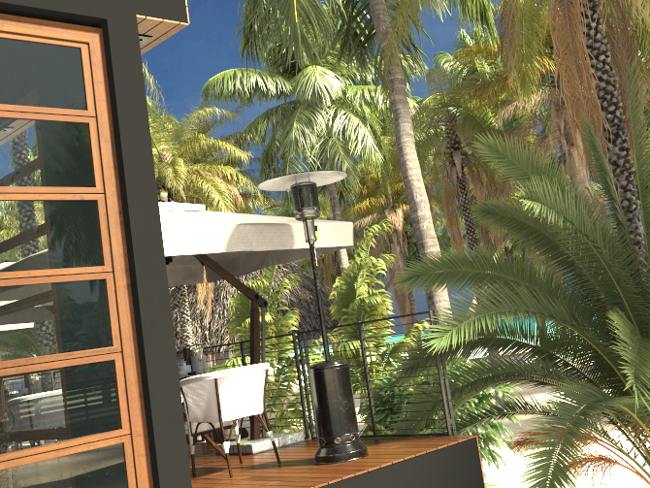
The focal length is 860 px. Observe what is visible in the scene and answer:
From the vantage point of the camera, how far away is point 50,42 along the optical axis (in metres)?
4.94

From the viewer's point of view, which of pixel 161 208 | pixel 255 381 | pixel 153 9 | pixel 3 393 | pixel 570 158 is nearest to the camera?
pixel 3 393

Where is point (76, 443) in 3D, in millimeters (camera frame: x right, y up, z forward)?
(-1293, -1040, 4651)

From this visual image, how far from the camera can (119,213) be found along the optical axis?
502 centimetres

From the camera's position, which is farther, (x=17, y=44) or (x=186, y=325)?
(x=186, y=325)

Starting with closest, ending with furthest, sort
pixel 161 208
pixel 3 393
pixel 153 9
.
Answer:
pixel 3 393 → pixel 153 9 → pixel 161 208

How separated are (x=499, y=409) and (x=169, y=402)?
4.09 metres

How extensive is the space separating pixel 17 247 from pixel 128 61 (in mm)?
1288

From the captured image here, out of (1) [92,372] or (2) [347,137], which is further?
(2) [347,137]

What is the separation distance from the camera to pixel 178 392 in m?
4.99

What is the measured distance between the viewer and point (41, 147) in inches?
189

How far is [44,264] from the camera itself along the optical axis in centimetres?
471

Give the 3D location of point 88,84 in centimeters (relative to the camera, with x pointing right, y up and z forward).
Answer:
(-136, 92, 505)

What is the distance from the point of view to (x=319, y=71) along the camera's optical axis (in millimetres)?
29623

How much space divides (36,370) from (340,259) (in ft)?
90.4

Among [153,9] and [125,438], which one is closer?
[125,438]

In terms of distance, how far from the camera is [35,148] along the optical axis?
479 cm

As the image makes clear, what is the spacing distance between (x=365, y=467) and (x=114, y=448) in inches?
73.3

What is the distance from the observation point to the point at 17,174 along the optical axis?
4.70m

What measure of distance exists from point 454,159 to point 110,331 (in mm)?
19807

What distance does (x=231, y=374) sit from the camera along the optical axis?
6567 millimetres

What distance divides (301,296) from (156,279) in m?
21.0

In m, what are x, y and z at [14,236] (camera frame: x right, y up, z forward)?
(-1.62, 0.04, 4.64)
